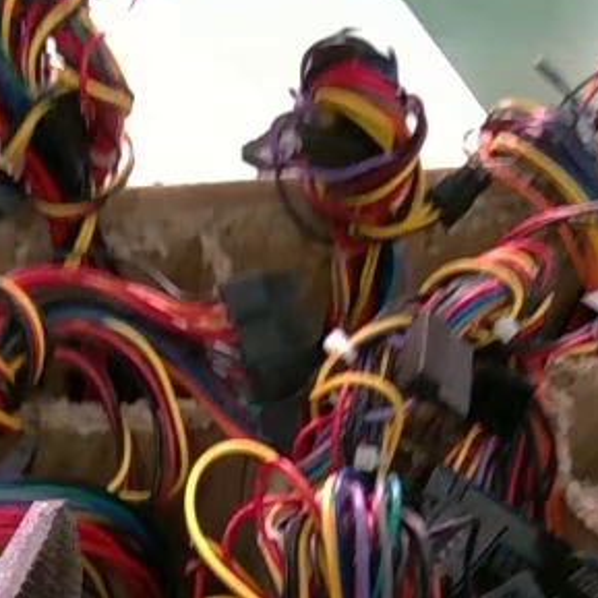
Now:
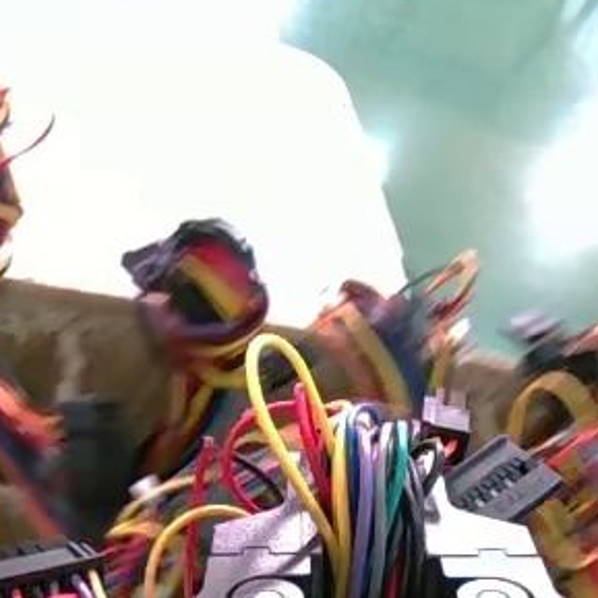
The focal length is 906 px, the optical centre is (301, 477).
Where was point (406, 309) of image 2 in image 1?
[569, 118]
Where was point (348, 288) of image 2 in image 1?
[497, 120]
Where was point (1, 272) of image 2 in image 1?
[125, 175]
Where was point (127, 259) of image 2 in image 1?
[248, 152]
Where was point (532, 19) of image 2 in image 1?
out of view
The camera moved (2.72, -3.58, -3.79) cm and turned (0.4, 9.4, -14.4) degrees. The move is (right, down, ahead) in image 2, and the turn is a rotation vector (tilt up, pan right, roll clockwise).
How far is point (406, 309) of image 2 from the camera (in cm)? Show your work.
Same point in image 1: (569, 118)
Lens distortion: small
With the camera's turn undone = (569, 118) rotated by (-0.4, -9.4, 14.4) degrees = (490, 196)
Parallax in y = 196 − 309 = -113 px
Pixels from centre = 196 − 477 = -281 px
Depth = (focal length × move down − pixels from centre × move ahead) ÷ parallax = (906 × (-3.58) − (-281) × (-3.79)) ÷ (-113) = (-3243.48 − 1064.99) ÷ (-113) = -4308.47 ÷ (-113) = 38.1 cm
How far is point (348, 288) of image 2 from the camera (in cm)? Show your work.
Same point in image 1: (497, 120)
Lens distortion: small
With the camera's turn undone = (497, 120) rotated by (-0.4, -9.4, 14.4) degrees = (425, 177)
Parallax in y = 177 − 288 = -111 px
Pixels from centre = 177 − 477 = -300 px
Depth = (focal length × move down − pixels from centre × move ahead) ÷ parallax = (906 × (-3.58) − (-300) × (-3.79)) ÷ (-111) = (-3243.48 − 1137) ÷ (-111) = -4380.48 ÷ (-111) = 39.5 cm
